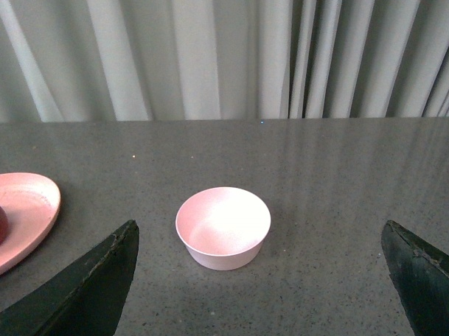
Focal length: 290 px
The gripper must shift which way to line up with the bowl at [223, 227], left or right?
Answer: left
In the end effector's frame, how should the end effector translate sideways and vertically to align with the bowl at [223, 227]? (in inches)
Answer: left 1.1 / down 8.9
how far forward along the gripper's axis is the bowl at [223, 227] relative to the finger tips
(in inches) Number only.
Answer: 9.7
